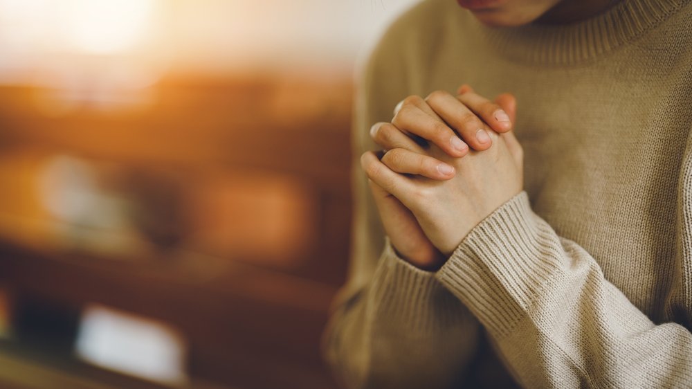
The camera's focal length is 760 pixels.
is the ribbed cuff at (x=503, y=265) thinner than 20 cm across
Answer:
yes
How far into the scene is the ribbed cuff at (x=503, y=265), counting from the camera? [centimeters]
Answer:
61.3
